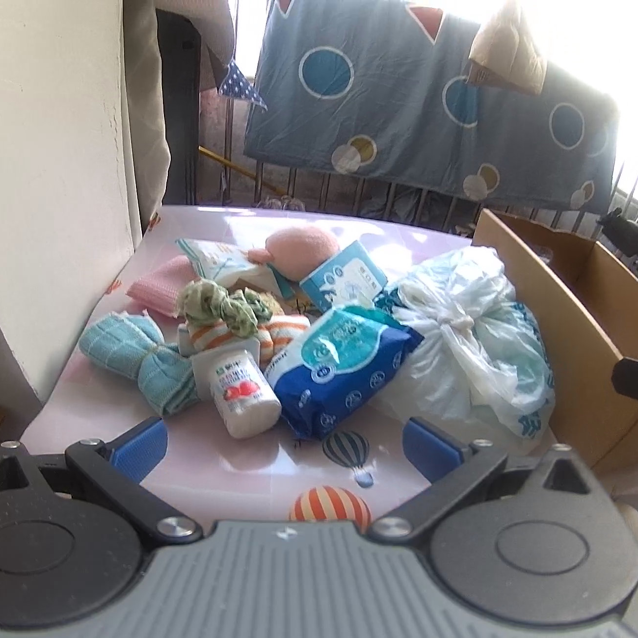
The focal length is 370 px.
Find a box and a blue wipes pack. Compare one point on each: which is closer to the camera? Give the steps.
Box: pixel (348, 275), depth ≈ 42.7 cm
Blue wipes pack: pixel (337, 364), depth ≈ 30.5 cm
Compare the depths: 30.5 < 42.7
Answer: blue wipes pack
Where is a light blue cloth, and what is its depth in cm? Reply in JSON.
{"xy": [124, 344], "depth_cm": 34.4}
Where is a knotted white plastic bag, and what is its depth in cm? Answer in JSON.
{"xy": [479, 373], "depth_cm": 28.2}
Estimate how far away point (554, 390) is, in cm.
31.7
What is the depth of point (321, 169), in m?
1.431
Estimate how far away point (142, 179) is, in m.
0.523
